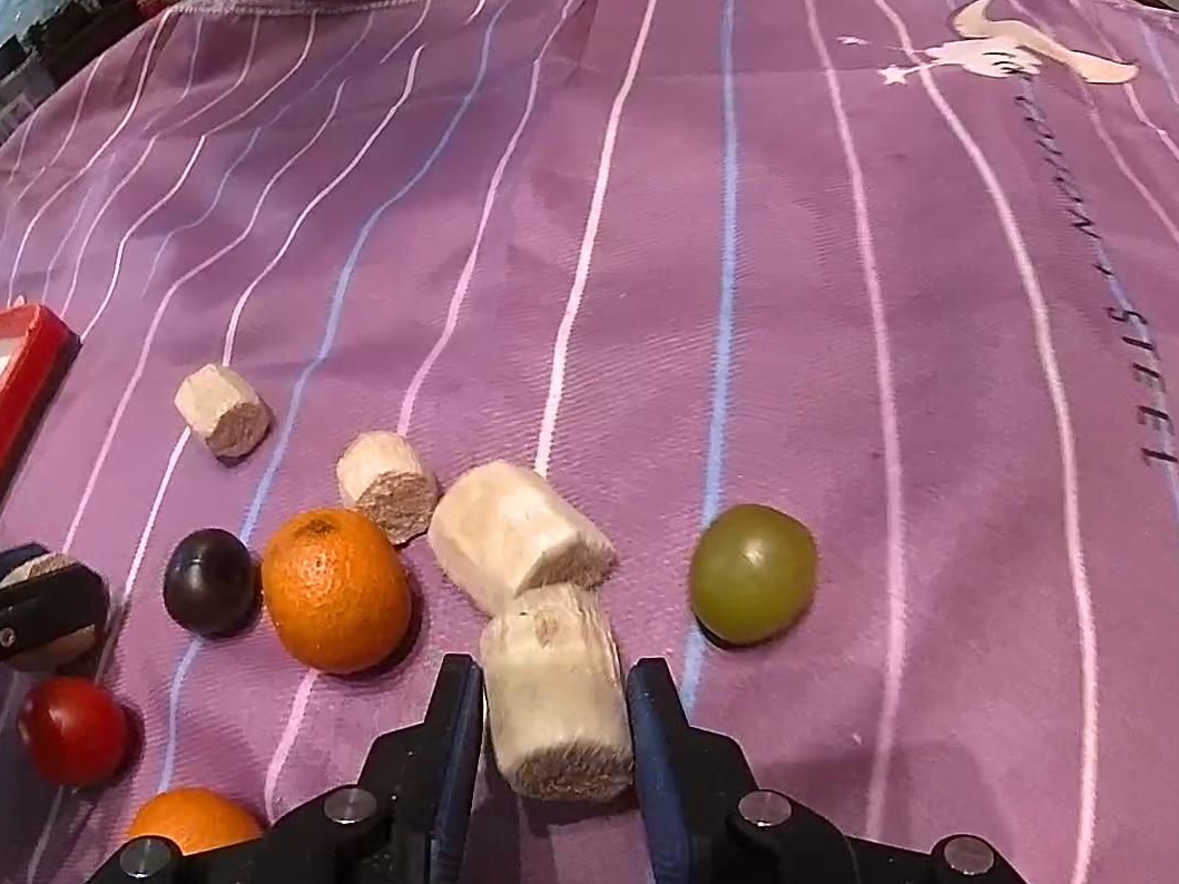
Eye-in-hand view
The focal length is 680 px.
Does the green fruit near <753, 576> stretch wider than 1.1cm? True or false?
True
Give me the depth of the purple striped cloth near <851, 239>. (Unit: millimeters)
182
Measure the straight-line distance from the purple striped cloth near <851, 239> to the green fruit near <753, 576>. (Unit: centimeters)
12.2
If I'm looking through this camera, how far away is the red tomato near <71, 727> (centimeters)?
14.0
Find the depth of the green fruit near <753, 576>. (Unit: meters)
0.124
